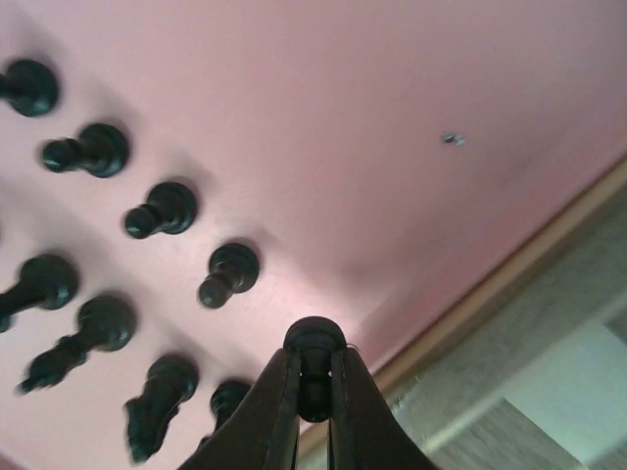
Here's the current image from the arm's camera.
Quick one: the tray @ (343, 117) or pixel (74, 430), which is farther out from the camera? Pixel (74, 430).
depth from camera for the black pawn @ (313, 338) 9.2 cm.
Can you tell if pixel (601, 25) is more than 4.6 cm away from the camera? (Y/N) Y.
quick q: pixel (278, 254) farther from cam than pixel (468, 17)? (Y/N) Y.
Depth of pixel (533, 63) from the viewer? 9.4 cm.
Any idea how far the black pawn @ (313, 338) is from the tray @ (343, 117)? 5.8 cm.
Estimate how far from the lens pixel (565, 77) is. 9.4 cm.
